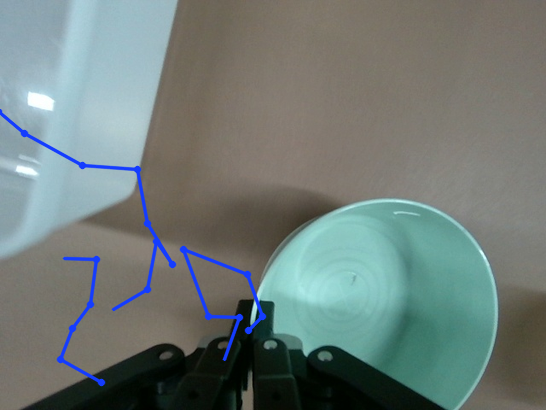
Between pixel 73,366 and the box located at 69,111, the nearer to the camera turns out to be the box located at 69,111.
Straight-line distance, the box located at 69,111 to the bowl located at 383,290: 6.9 in.
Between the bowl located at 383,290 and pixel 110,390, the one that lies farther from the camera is the bowl located at 383,290.
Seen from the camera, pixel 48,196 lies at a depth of 3.7 in.
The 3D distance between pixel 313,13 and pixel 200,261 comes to 6.3 in.
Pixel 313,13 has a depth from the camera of 7.5 in.
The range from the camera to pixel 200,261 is 7.8 in.
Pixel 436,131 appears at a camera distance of 7.9 in.
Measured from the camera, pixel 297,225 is 7.9 in away.
